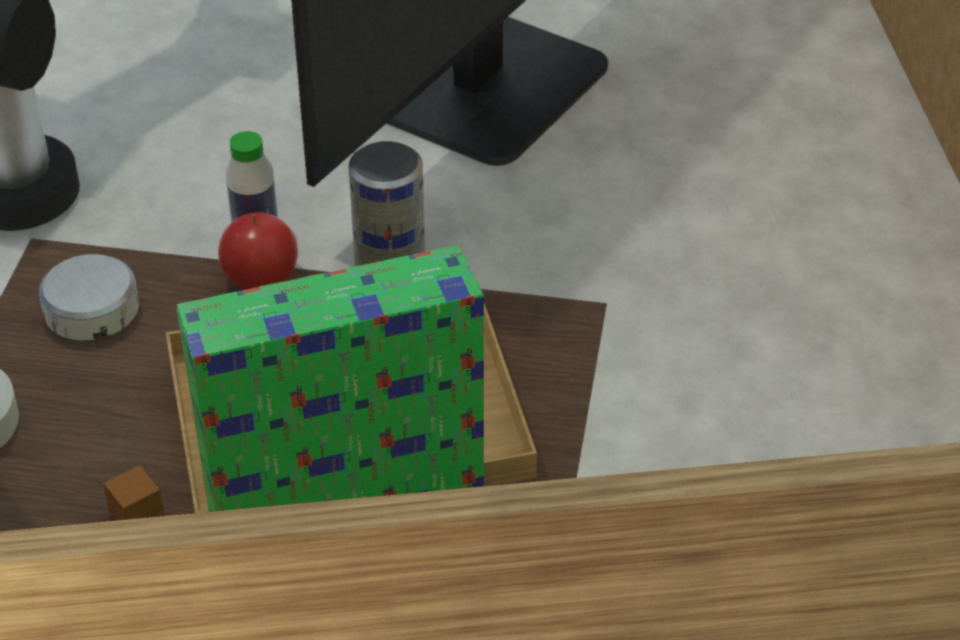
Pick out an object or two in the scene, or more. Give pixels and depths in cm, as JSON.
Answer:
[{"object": "bottle", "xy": [249, 177], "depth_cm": 167.7}, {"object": "cube", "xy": [133, 496], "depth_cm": 146.6}]

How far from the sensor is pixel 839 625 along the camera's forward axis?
0.998 metres

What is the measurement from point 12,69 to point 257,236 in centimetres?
26.0

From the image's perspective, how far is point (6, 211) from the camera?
173.0 cm

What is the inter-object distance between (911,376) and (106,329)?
0.708 metres

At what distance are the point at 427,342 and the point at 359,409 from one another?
0.071 metres

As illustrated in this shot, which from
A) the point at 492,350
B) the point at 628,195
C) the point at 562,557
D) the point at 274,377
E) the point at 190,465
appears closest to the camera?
the point at 562,557

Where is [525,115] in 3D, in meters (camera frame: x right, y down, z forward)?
(0.046, -0.207, 1.865)

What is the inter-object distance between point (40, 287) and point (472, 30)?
1.615ft

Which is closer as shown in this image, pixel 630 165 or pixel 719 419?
pixel 719 419

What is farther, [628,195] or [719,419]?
[628,195]

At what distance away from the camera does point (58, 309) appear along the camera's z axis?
1.622m

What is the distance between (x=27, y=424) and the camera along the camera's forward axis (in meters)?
1.568

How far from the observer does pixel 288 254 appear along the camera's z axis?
1658 millimetres

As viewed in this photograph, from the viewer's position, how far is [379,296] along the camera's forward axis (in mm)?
1252

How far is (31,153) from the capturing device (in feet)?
5.674

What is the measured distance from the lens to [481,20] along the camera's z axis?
182.5 cm

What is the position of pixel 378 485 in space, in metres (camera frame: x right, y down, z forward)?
(-0.074, 0.121, 1.351)
